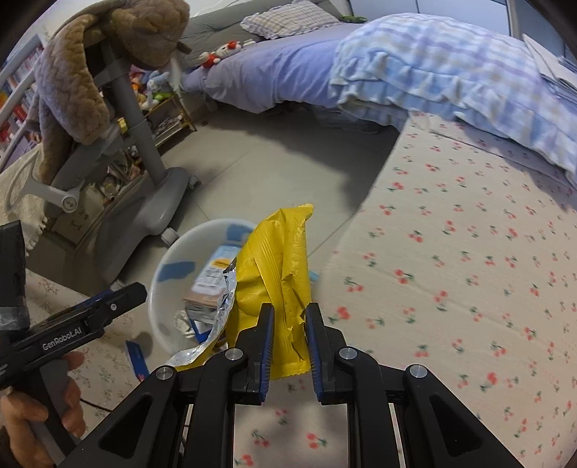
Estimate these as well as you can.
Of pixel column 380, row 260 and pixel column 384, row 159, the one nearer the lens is pixel column 380, row 260.
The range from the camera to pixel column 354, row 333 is 0.169 m.
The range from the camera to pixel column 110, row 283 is 0.691 m.
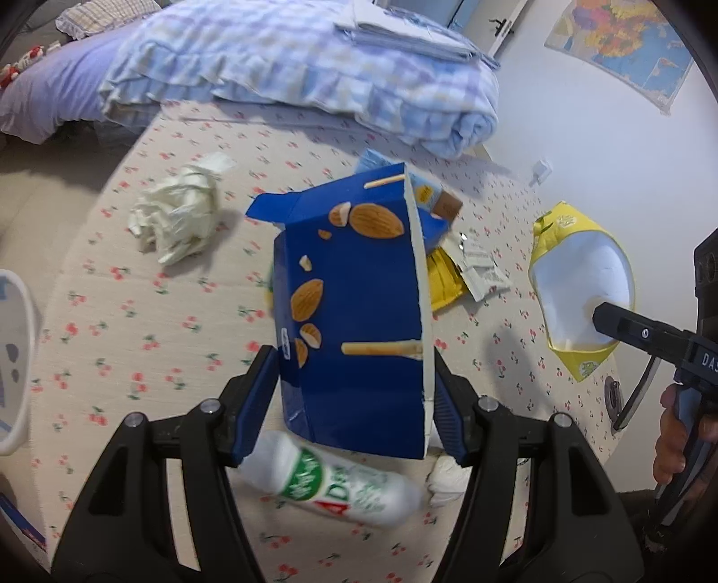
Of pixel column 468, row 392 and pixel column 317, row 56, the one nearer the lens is pixel column 468, row 392.
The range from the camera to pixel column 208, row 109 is 0.295 m.
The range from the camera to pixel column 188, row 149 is 0.256 m.
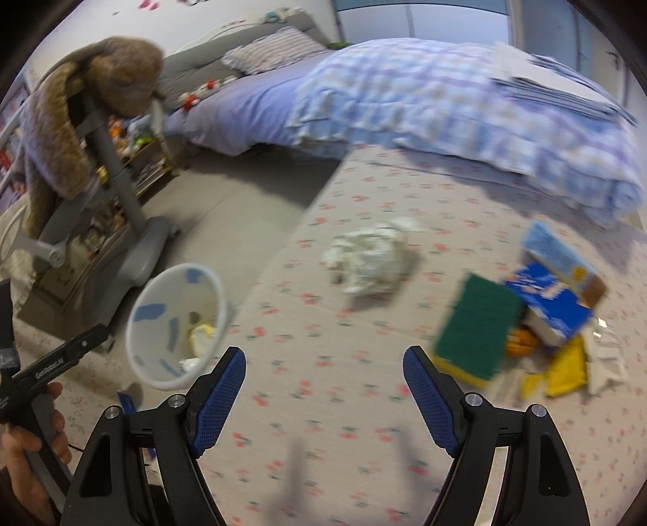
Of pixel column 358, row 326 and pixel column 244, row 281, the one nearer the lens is pixel column 358, row 326.
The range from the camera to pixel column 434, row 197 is 0.298 m.
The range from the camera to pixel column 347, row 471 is 0.161 m.
